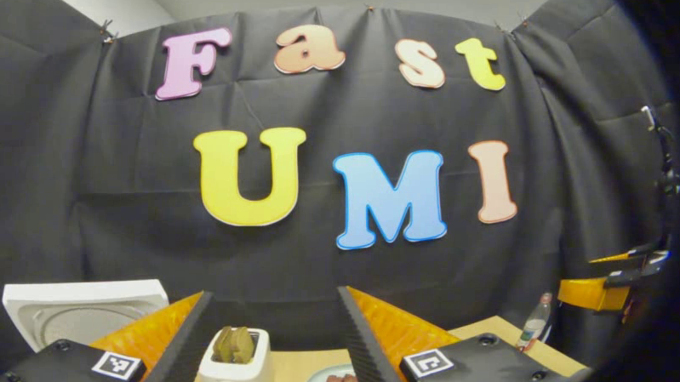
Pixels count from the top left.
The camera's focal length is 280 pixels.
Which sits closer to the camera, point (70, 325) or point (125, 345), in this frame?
point (125, 345)
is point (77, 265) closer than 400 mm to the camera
No
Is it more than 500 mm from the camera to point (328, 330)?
Yes
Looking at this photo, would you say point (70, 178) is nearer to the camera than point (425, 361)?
No
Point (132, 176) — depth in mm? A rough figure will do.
732
